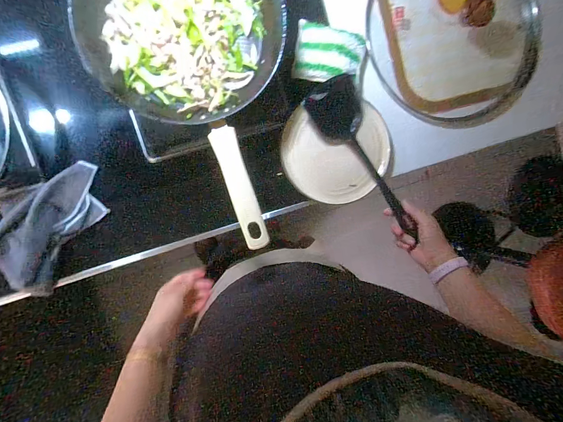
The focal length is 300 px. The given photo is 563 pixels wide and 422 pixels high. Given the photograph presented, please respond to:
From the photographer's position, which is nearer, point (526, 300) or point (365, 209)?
point (526, 300)

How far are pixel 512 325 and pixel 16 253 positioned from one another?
2.392 feet

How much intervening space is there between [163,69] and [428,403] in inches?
19.08

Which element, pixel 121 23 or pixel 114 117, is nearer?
pixel 121 23

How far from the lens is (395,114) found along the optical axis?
574 mm

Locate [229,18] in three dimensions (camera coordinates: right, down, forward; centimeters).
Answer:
(-7.6, -28.2, 43.7)

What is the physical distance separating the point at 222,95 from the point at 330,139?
20.6 cm

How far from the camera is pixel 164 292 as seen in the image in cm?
48.4

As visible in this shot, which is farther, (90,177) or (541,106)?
(541,106)

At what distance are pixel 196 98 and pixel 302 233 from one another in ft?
1.07

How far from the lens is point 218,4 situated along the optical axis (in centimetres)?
42.8

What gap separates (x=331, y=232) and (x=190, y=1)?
0.44 metres

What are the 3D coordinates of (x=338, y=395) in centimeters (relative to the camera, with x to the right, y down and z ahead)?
(4.1, 13.3, 21.5)

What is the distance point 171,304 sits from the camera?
0.47m

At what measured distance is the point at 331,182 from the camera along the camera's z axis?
0.55 metres

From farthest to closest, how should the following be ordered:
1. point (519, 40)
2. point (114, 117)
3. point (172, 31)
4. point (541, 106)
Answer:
point (541, 106), point (519, 40), point (114, 117), point (172, 31)

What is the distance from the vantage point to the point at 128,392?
0.39 meters

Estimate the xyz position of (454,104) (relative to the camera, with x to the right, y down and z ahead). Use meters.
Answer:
(0.314, -0.193, 0.542)

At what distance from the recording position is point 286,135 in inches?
20.36

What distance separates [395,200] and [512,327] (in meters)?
0.25

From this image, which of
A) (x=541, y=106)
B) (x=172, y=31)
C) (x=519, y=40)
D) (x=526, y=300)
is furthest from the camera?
(x=541, y=106)

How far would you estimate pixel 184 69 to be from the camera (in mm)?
430

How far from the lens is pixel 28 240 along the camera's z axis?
1.493 ft
